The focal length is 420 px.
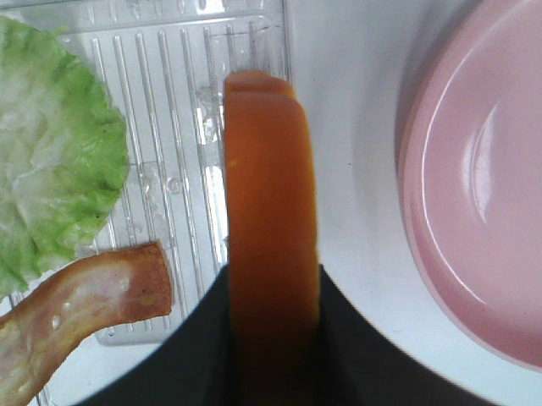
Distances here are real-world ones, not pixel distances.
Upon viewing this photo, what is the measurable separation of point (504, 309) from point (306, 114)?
150 mm

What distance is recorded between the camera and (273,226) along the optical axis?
0.260 feet

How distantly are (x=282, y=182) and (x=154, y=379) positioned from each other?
40mm

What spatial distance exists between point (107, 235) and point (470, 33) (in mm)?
206

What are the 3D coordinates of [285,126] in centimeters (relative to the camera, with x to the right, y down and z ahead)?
(0.3, -1.2, 8.3)

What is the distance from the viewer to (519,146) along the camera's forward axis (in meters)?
0.210

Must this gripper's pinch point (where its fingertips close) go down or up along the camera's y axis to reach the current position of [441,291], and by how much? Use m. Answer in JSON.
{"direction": "down", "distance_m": 0.024}

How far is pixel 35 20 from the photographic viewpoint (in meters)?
0.203

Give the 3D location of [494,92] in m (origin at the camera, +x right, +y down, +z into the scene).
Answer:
(0.108, -0.044, 0.202)

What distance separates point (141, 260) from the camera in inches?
9.02

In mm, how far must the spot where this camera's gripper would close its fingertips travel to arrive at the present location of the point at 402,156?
111

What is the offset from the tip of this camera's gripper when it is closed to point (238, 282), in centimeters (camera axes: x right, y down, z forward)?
(-0.6, -1.3, -4.1)

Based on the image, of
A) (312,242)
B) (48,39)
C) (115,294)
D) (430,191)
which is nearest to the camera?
(312,242)

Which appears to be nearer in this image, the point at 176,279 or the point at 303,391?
the point at 303,391

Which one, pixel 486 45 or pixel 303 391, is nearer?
pixel 303 391

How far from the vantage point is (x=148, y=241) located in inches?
9.09

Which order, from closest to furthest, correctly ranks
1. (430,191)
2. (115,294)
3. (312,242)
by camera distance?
(312,242), (430,191), (115,294)

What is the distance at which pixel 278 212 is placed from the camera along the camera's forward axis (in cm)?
7.9

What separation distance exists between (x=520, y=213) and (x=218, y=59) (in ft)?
0.568

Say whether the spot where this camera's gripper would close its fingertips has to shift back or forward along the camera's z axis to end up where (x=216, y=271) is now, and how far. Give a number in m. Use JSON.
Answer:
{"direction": "forward", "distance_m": 0.114}

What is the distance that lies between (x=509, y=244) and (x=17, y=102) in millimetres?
248

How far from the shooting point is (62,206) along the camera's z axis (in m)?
0.204

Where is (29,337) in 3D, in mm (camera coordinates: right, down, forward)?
(-109, 69, 191)

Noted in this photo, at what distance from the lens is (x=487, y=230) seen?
22.0 centimetres

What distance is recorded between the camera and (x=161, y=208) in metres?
0.226

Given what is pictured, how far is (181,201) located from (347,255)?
9.6 centimetres

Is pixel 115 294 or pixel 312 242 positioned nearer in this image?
pixel 312 242
